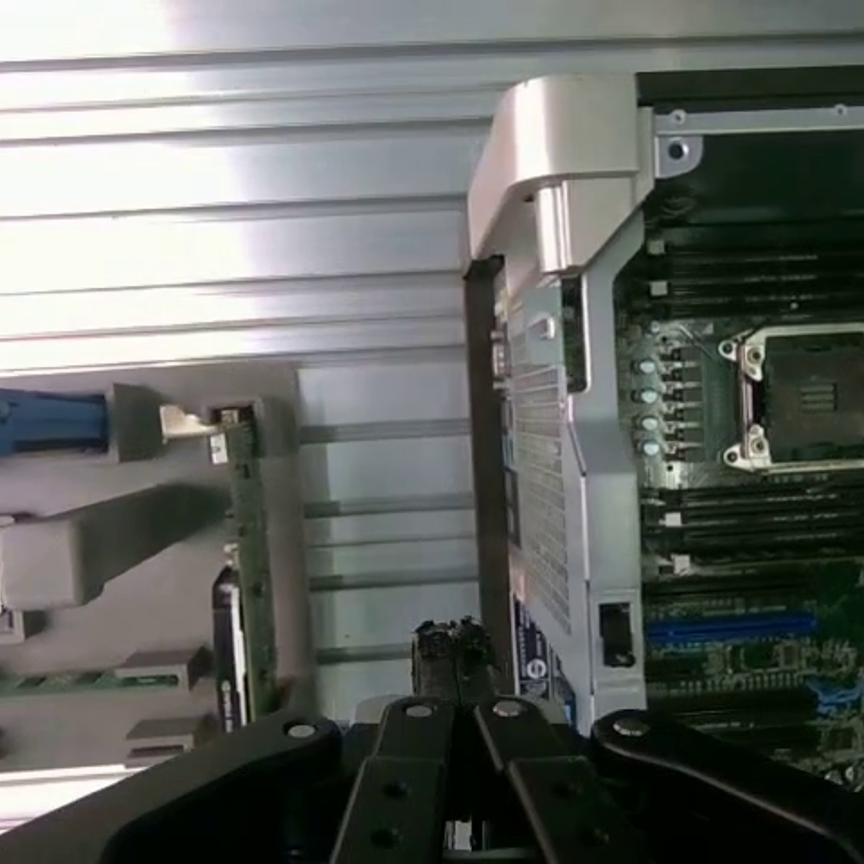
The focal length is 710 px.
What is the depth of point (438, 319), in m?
0.377
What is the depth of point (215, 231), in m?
0.372
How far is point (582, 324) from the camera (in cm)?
22.7
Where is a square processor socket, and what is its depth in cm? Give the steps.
Position in the image: (814, 382)
Edge pixels: (810, 327), (815, 469)
Size in pixels = √((815 − 810)² + (469 − 327)²) = 142 px
True size ≈ 7.4 cm
Depth = focal length × true size / size in pixels = 710 × 7.4 / 142 = 37.0 cm
